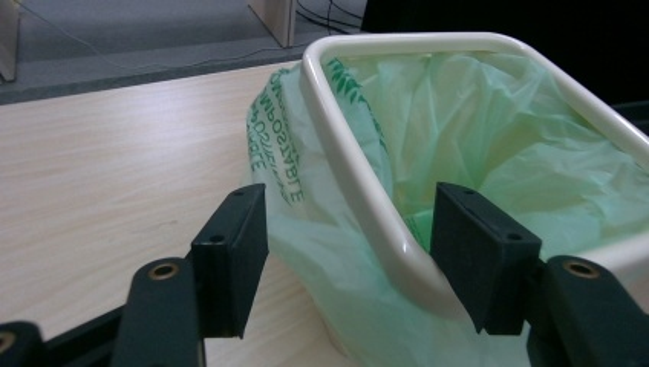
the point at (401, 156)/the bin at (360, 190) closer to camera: The bin at (360, 190)
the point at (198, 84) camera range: 0.404m
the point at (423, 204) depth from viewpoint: 0.256m
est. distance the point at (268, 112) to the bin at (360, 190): 0.085m
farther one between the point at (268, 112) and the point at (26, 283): The point at (26, 283)
